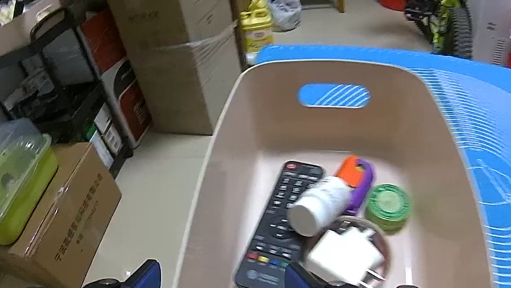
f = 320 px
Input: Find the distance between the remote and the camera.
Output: About 11.5 in
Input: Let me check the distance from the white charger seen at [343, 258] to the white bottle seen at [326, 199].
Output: About 2.3 in
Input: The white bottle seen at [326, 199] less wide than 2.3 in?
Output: Yep
